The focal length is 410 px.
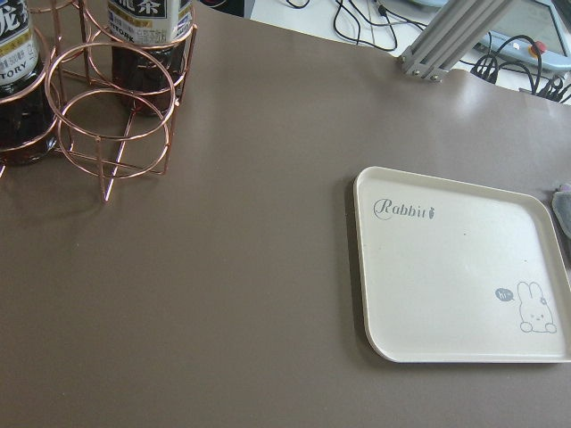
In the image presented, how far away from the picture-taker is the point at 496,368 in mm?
461

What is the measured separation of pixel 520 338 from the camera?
1.601ft

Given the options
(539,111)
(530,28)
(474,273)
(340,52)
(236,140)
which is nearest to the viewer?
(236,140)

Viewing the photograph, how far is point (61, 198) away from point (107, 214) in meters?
0.041

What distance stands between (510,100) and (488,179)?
17.8 cm

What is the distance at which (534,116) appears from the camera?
0.667 metres

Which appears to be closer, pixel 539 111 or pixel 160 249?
pixel 160 249

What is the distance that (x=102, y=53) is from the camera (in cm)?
43.2

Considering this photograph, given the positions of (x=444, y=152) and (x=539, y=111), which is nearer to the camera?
(x=444, y=152)

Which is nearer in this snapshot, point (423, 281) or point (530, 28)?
point (423, 281)

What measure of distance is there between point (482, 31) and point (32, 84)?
19.82 inches

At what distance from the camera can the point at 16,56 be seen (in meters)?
0.268

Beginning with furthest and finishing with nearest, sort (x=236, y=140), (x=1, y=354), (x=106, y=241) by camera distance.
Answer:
(x=236, y=140), (x=106, y=241), (x=1, y=354)

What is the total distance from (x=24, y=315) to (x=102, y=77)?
20.9 cm

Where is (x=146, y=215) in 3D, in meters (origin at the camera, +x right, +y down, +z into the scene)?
(-0.130, -0.001, 0.388)

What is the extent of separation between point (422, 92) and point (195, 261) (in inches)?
16.06

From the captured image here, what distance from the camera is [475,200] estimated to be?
0.547m

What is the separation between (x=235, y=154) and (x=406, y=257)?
0.224m

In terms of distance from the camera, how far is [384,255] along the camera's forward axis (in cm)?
46.3

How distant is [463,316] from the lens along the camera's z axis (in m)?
0.471

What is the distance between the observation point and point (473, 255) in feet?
1.673

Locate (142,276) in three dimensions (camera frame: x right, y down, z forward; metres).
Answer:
(-0.127, 0.053, 0.366)

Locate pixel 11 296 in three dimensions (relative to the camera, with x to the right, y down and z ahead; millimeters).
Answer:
(-217, 63, 326)
